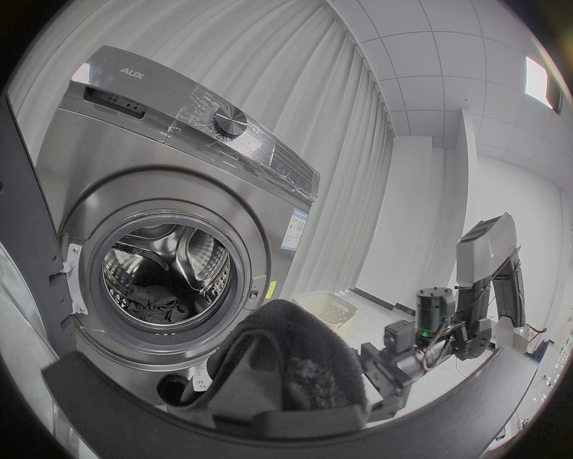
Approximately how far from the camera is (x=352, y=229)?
64.57 inches

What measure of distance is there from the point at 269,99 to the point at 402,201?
235.9 cm

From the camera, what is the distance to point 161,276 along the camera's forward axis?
1.436ft

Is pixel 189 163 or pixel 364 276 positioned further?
pixel 364 276

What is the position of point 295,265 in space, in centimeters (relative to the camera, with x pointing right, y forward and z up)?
(7.2, 113.4, -27.2)

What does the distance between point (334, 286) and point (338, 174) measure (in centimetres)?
126.8

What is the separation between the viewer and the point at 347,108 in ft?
3.630

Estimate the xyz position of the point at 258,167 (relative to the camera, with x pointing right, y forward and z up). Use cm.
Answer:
(-5.3, 28.7, 12.0)

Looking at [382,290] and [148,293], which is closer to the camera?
[148,293]

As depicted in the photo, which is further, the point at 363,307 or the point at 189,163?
the point at 363,307

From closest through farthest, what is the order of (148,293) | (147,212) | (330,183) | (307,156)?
(147,212), (148,293), (307,156), (330,183)

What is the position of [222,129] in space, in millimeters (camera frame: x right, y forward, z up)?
(-101, 214, 161)

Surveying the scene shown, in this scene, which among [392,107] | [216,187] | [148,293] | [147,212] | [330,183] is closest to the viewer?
[147,212]

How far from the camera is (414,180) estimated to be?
1.951 metres

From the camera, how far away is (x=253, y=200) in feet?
1.008

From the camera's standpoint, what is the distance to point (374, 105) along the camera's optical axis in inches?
58.51

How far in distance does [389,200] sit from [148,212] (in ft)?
9.084

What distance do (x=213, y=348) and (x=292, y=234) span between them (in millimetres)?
377

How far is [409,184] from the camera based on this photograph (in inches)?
78.77

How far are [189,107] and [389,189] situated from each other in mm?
2782

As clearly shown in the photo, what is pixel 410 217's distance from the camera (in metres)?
1.934

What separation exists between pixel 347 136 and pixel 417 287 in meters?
2.222

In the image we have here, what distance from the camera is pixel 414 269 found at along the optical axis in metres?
1.805
